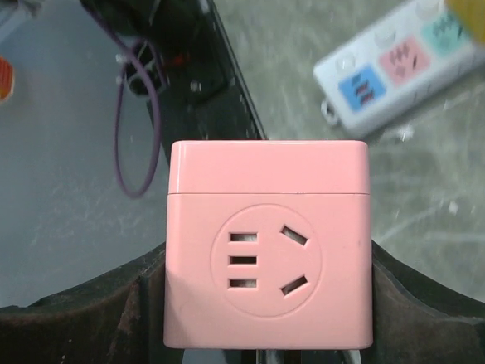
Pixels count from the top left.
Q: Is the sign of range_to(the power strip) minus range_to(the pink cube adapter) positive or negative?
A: positive
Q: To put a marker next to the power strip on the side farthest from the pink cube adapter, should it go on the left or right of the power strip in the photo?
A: right
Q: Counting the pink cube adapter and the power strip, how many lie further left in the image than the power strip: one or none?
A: one
